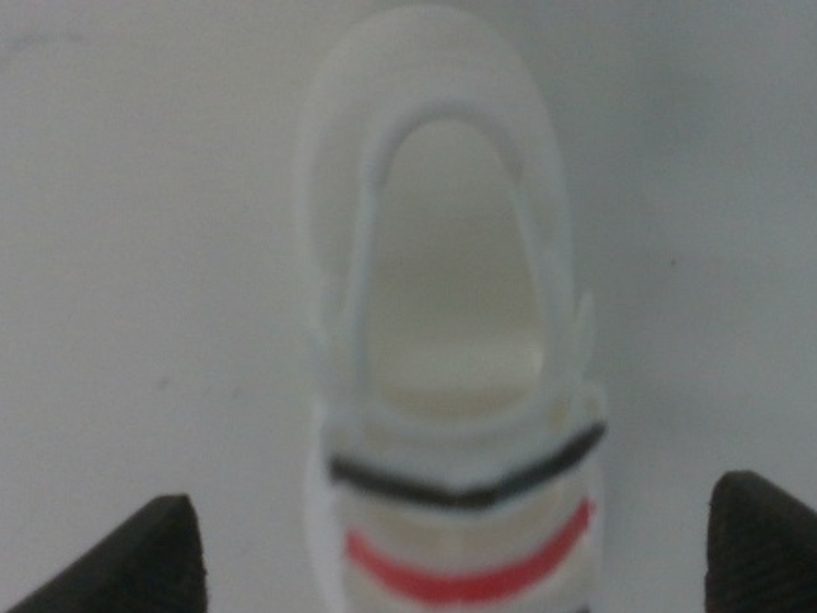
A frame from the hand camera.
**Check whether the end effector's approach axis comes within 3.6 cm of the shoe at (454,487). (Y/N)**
Y.

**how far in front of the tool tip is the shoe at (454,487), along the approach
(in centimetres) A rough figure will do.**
5

